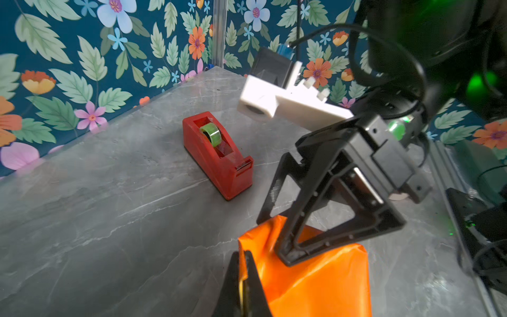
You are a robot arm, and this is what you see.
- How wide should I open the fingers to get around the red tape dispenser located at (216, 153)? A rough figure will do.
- 3 inches
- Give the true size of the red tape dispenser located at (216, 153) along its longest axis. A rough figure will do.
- 6 inches
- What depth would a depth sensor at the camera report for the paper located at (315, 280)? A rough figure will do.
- 5 inches
